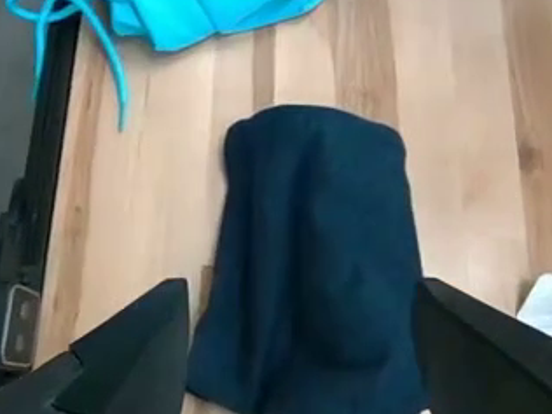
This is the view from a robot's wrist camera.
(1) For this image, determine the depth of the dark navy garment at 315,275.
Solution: about 31.7 centimetres
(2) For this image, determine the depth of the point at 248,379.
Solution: about 32.9 centimetres
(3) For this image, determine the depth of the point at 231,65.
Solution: about 40.7 centimetres
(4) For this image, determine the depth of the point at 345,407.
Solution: about 30.2 centimetres
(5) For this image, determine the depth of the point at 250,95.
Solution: about 40.3 centimetres
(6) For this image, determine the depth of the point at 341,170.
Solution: about 32.9 centimetres
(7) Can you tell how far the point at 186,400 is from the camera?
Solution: about 34.1 centimetres
